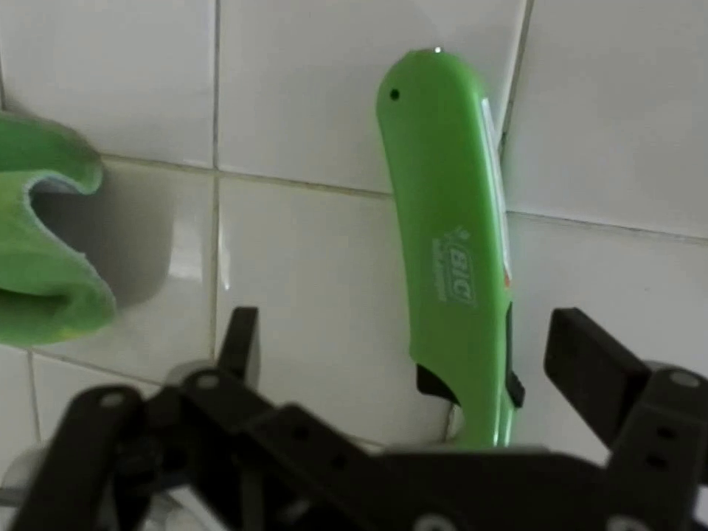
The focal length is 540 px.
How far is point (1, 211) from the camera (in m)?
0.207
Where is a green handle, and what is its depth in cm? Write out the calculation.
Location: (445, 200)
Endpoints: (403, 256), (508, 241)
Apparent size = √((508 - 403)² + (256 - 241)²) = 106 px
Real size ≈ 3.5 cm
Distance from the camera = focal length × real size / apparent size = 540 × 3.5 / 106 = 17.8 cm
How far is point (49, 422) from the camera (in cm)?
31.7
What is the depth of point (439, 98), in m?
0.170
